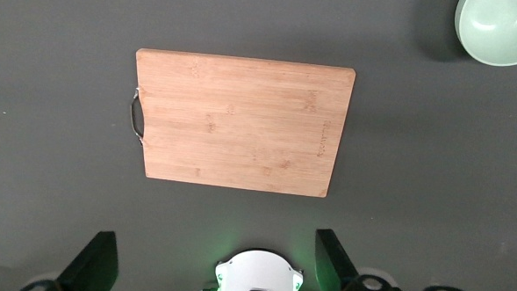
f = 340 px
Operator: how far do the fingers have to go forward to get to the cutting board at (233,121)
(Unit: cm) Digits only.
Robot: 39.5
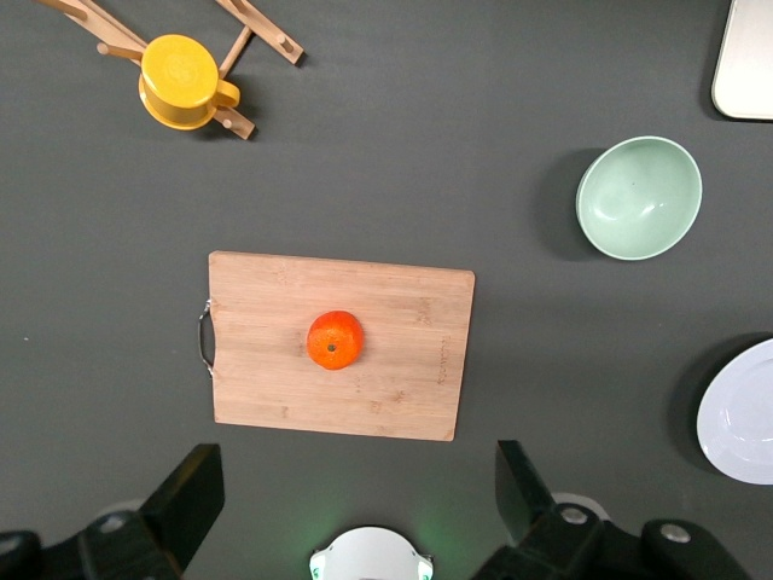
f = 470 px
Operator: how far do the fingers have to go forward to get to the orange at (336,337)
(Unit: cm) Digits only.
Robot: 38.1
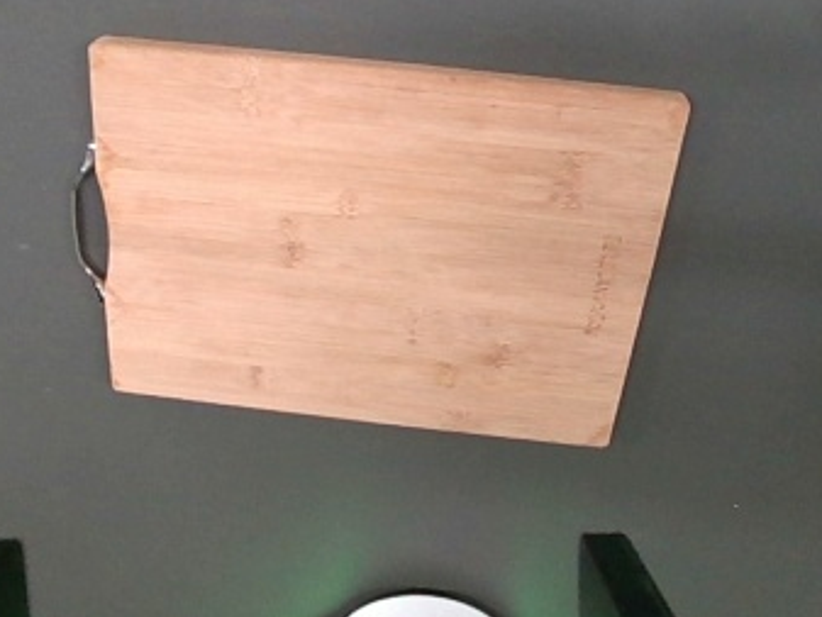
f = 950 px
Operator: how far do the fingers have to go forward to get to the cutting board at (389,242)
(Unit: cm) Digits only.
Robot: 40.1
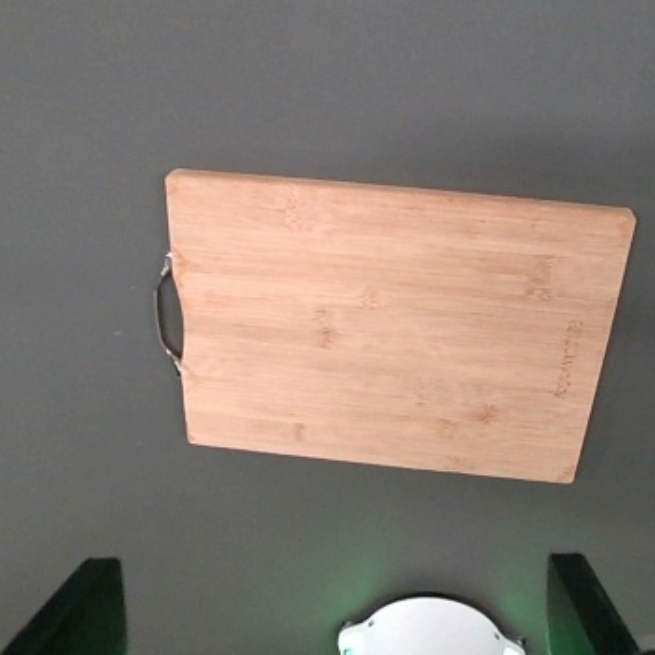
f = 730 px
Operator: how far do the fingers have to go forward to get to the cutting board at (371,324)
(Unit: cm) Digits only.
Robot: 39.4
